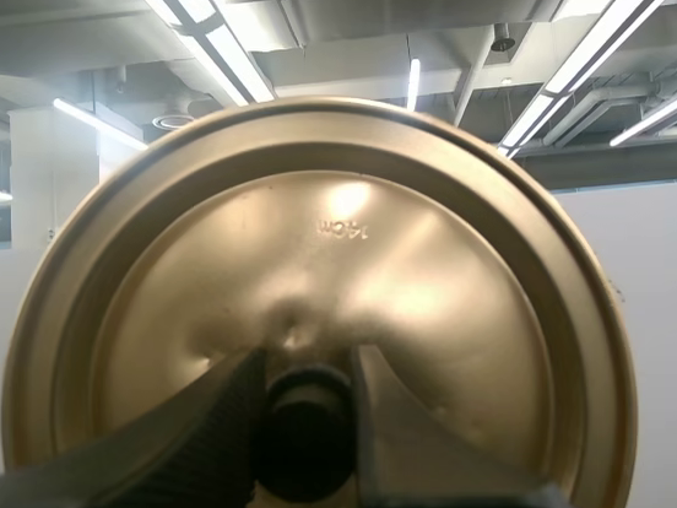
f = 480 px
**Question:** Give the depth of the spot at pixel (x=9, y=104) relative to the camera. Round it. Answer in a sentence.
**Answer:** Looking through the camera, the spot at pixel (x=9, y=104) is about 356 centimeters away.

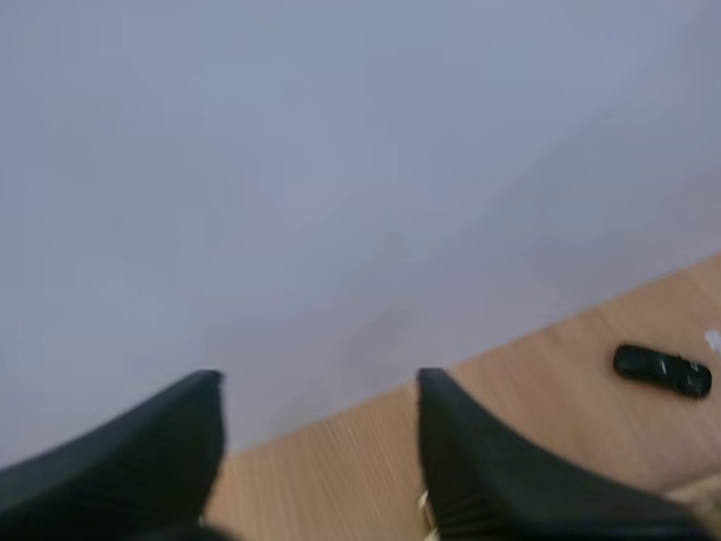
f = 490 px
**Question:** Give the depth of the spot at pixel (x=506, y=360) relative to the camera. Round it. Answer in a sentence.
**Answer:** Looking through the camera, the spot at pixel (x=506, y=360) is about 42 centimeters away.

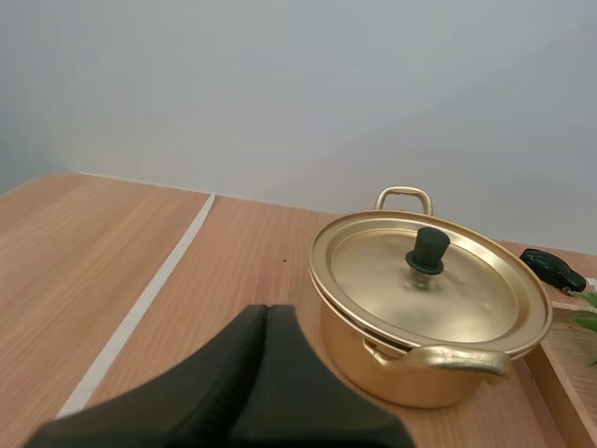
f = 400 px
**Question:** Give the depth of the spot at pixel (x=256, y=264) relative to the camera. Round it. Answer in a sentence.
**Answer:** Looking through the camera, the spot at pixel (x=256, y=264) is about 39 centimeters away.

